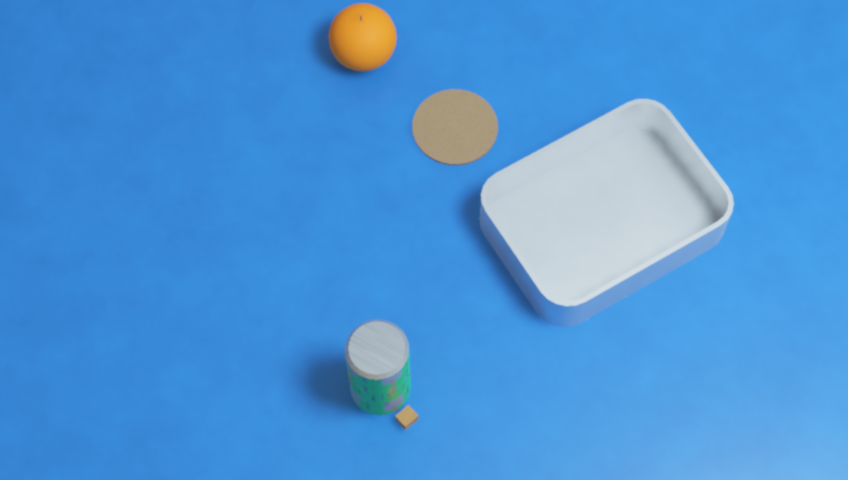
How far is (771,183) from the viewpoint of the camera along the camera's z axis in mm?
1765

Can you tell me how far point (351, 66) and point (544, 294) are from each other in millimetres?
377

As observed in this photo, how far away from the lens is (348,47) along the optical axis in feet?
5.828

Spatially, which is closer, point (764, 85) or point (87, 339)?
point (87, 339)

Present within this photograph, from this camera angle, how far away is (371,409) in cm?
162.9

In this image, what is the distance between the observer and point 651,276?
1.692m

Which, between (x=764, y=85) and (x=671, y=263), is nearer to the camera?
(x=671, y=263)

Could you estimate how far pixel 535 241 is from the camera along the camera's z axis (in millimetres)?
1732

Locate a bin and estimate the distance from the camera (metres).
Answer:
(604, 211), 1.747 metres

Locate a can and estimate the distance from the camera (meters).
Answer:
(378, 366), 1.542 meters

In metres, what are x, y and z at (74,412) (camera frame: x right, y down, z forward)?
(-0.381, 0.188, 1.651)

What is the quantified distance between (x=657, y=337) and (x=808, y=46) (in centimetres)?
43.3

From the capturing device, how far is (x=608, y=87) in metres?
1.821

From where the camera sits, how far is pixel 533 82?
1.825 m

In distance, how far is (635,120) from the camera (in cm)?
177.7

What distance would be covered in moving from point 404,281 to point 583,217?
220 millimetres

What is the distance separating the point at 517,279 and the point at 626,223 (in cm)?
14.8

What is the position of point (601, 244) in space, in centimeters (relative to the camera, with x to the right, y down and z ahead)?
(20.3, 0.5, 172.9)
